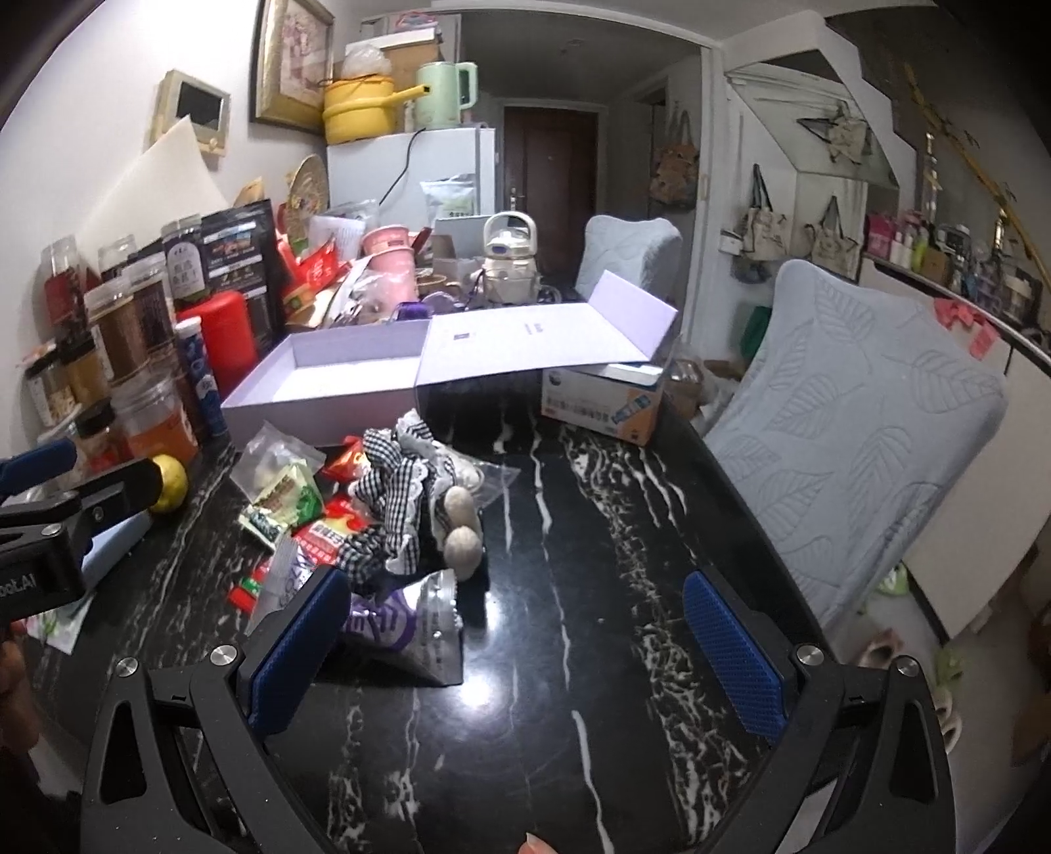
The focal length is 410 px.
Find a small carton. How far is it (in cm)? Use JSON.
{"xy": [603, 399], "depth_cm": 38.4}
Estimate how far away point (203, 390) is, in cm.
36.4
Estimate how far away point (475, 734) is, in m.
0.171
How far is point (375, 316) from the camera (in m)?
0.545
